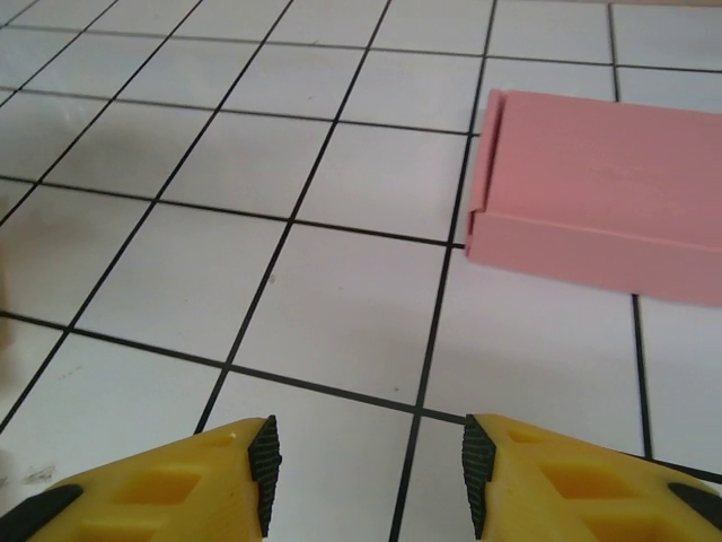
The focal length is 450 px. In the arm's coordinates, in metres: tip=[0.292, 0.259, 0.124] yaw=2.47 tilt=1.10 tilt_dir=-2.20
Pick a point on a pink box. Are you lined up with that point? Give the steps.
Pink box: at (595, 192)
Spot straight below the gripper: (395, 521)
Error right in the picture ≈ 0.110 m
Error up in the picture ≈ 0.137 m
Picture right, in the arm's axes = (cos(yaw), sin(yaw)) = (cos(2.47), sin(2.47)) = (-0.783, 0.622)
Picture up, in the arm's axes = (-sin(yaw), cos(yaw)) = (-0.622, -0.783)
Move = error right × picture right + error up × picture up = 0.110 × (-0.783, 0.622) + 0.137 × (-0.622, -0.783) = (-0.171, -0.039) m
Target = tip + move = (0.292, 0.259) + (-0.171, -0.039) = (0.121, 0.220) m
Distance to move = √((-0.171)² + (-0.039)²) = 0.175 m
Lined up (within 0.02 m)? 0.175 ≥ 0.02, so no
